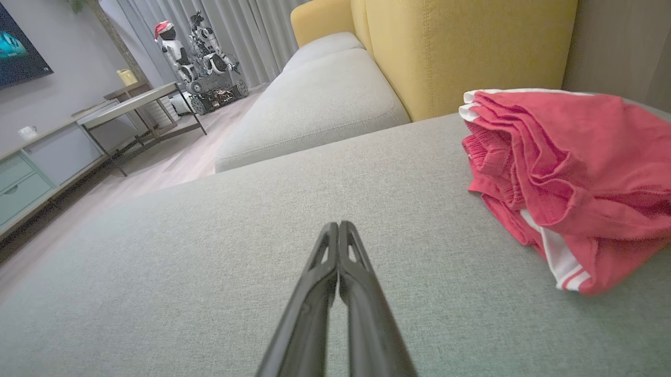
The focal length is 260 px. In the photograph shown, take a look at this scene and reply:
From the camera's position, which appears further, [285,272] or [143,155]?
[143,155]

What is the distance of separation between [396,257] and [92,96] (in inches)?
138.28

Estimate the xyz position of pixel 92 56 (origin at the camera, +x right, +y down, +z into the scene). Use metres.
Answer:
(-2.504, -1.577, 2.522)

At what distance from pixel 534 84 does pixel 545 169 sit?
0.514m

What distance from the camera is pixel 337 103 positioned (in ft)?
2.319

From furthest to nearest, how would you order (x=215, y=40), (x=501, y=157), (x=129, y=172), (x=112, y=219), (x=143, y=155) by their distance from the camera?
1. (x=215, y=40)
2. (x=143, y=155)
3. (x=129, y=172)
4. (x=112, y=219)
5. (x=501, y=157)

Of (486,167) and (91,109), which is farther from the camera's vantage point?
(91,109)

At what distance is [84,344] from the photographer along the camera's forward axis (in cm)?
26.8

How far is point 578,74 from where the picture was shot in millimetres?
499

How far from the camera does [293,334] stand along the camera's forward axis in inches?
2.40

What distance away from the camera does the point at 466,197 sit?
0.871 ft

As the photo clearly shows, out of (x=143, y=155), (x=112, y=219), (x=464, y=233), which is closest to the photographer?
(x=464, y=233)

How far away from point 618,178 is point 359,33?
2182 mm

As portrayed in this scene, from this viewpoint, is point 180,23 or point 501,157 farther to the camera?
point 180,23

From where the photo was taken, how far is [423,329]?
18.8 cm

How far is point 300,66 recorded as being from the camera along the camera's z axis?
1468mm

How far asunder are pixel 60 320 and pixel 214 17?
3.976 m

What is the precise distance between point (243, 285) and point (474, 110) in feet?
0.900

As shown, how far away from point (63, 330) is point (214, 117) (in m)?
2.922

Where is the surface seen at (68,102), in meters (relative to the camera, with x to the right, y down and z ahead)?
(-2.435, -0.977, 2.236)

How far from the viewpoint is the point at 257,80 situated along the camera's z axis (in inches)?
140.75

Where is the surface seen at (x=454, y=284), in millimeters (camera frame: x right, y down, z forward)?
(94, 60, 203)

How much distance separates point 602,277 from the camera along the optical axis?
153 millimetres
